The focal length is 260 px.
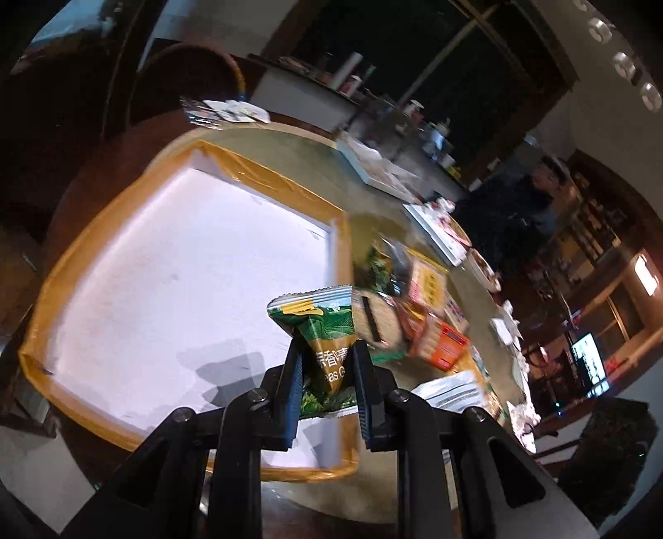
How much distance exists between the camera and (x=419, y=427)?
6.3 cm

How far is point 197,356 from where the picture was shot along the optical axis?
16.3cm

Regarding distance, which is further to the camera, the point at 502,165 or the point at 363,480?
the point at 502,165

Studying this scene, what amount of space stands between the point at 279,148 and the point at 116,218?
0.436 metres

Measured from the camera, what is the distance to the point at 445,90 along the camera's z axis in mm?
1245

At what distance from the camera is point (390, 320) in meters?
0.298

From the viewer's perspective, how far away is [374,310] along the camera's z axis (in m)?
0.293

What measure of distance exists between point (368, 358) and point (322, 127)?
1652 millimetres

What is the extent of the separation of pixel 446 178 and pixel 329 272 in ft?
6.101

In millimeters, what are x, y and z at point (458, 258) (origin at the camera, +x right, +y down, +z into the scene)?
(399, -69, 720)

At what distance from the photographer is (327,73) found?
3.788 feet

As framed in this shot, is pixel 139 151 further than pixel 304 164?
No

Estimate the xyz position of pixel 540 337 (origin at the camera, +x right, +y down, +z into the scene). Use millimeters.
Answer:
(1360, 362, 1199)

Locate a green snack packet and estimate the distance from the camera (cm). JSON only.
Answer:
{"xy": [321, 332], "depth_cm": 10.9}

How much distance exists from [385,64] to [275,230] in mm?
1583

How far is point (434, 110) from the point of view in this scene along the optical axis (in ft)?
4.481

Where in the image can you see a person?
(526, 207)

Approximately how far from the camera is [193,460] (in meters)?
0.053

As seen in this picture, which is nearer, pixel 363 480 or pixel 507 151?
pixel 363 480
